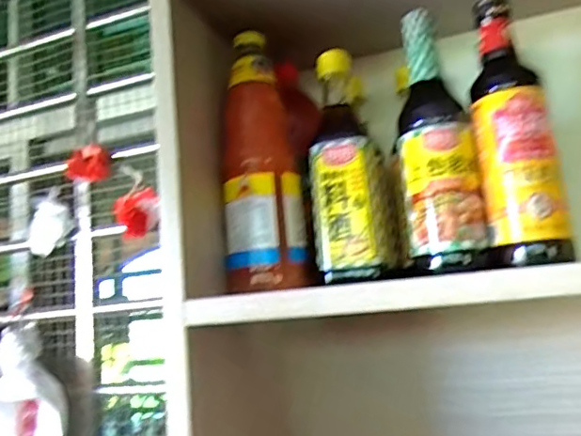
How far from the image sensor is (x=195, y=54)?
0.521 m

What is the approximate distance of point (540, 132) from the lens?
436mm

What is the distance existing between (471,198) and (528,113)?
0.276 feet

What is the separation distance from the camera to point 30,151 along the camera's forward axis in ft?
4.332

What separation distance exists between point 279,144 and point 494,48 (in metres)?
0.220

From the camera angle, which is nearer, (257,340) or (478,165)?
(478,165)

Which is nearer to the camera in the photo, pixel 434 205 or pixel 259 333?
pixel 434 205

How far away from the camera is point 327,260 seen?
0.487 metres

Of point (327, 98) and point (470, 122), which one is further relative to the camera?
point (327, 98)

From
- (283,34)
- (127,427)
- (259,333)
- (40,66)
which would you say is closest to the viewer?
(259,333)

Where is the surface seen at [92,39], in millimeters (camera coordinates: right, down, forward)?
(-391, -352, 1034)

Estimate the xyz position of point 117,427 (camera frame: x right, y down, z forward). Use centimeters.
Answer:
(-25.1, 30.4, 76.1)

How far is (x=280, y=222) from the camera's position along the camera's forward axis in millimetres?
486

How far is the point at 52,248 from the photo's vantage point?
887 millimetres

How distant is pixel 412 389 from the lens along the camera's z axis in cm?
58.5

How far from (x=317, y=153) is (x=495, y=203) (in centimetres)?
17.0

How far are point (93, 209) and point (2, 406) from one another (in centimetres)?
31.7

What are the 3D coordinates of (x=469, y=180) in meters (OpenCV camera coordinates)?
(0.155, -0.032, 0.452)

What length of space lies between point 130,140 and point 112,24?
11.48 inches

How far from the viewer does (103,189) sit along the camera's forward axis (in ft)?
2.803

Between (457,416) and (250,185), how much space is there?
343 millimetres

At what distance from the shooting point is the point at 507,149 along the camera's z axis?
441 millimetres

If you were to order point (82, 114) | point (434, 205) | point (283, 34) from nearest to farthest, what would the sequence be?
point (434, 205) → point (283, 34) → point (82, 114)
